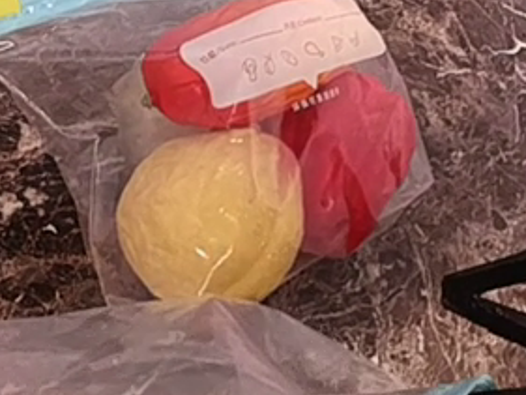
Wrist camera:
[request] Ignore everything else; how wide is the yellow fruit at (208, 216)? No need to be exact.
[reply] 7 centimeters
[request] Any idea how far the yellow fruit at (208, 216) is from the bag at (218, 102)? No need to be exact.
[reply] 4 centimeters
